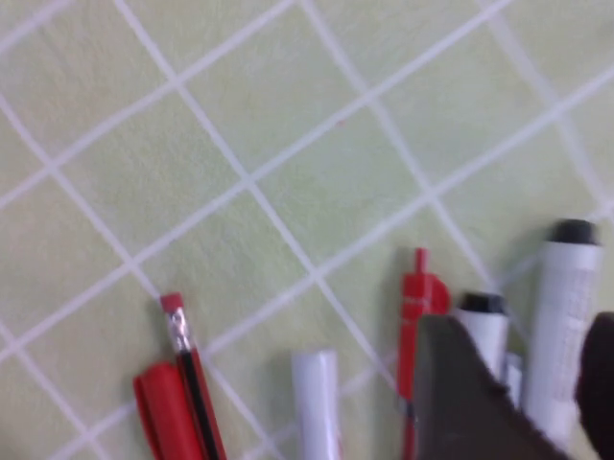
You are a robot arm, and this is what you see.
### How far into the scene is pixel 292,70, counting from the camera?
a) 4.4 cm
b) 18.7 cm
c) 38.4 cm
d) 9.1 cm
b)

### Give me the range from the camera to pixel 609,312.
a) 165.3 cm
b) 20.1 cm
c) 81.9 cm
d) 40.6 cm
b)

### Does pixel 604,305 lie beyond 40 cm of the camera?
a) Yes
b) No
b)

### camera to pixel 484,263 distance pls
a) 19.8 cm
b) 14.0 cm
a)

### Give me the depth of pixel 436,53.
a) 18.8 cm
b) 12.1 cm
a)

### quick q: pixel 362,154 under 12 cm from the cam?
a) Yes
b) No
b)

